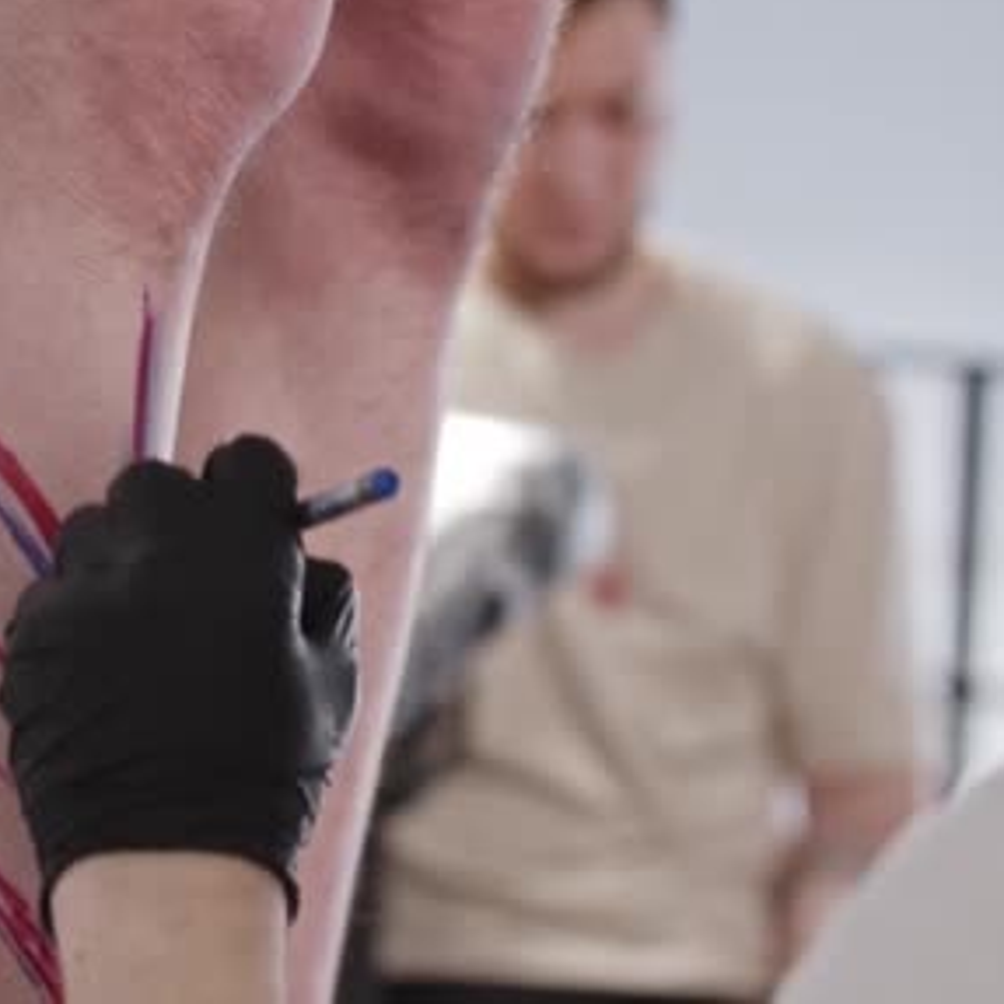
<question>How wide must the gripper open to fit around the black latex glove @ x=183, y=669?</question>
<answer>About 0.4 ft.</answer>
